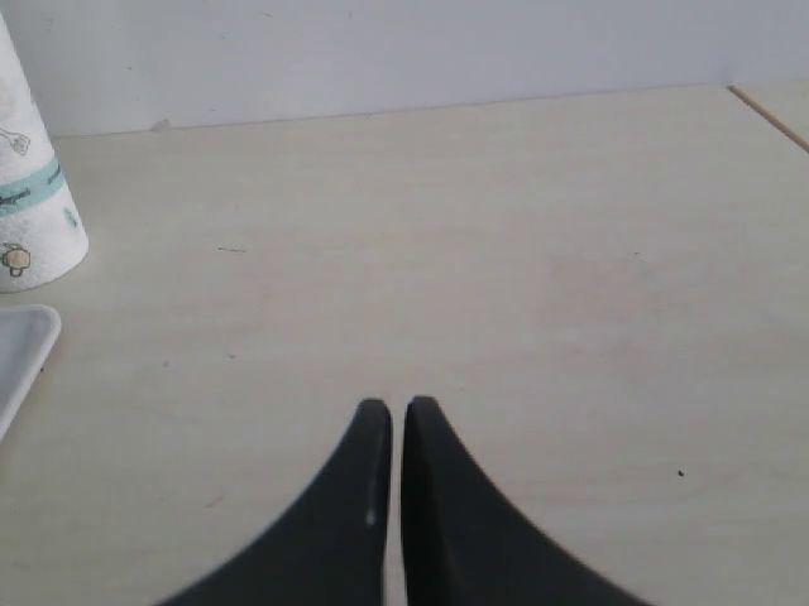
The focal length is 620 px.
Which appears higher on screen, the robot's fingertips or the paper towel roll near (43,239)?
The paper towel roll near (43,239) is higher in the photo.

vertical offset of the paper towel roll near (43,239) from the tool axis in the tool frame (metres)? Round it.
Go 0.06 metres down.

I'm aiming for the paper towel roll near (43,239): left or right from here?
Going by the photo, left.

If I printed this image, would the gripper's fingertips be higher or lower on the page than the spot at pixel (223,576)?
The gripper's fingertips are higher in the image.

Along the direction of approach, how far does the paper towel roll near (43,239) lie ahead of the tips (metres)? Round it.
About 0.32 metres, forward only.

